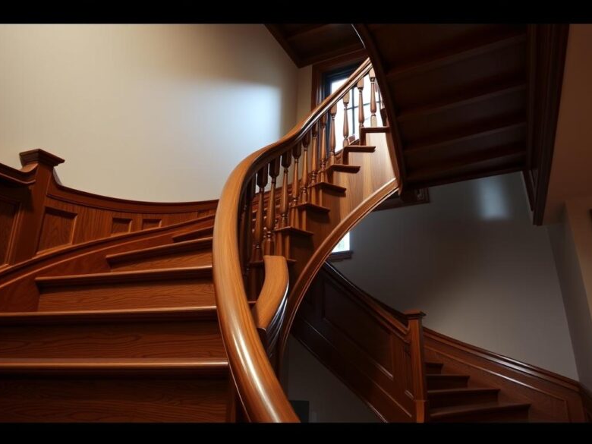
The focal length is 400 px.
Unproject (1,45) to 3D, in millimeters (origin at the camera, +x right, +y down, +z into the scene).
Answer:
(-1711, -1029, 2478)

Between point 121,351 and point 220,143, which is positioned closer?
point 121,351

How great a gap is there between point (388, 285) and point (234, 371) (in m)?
3.95

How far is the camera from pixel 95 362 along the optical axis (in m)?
1.26

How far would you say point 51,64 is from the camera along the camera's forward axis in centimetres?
273

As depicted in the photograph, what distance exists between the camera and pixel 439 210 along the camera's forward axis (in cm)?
444

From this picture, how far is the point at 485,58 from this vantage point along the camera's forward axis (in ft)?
6.04

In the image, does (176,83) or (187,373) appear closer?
(187,373)

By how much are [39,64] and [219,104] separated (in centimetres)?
162

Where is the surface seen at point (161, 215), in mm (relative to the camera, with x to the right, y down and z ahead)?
(-1018, -46, 3126)

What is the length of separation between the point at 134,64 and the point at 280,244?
7.21ft

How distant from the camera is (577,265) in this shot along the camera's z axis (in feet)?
7.92

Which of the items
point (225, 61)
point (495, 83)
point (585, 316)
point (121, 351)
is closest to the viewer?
point (121, 351)

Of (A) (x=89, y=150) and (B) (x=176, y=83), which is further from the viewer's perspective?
(B) (x=176, y=83)

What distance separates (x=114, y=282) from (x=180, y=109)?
7.06 feet

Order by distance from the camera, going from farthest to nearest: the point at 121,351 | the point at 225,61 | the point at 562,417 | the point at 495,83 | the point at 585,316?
1. the point at 225,61
2. the point at 562,417
3. the point at 585,316
4. the point at 495,83
5. the point at 121,351

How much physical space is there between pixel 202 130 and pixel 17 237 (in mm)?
1925

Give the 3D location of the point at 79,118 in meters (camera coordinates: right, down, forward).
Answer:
(-1.45, -0.69, 2.81)

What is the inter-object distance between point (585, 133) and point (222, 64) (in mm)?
3470

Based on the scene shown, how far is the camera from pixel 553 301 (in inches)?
140

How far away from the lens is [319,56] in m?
5.57

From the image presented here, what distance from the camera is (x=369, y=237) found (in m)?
4.79

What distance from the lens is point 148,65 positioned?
3.40 meters
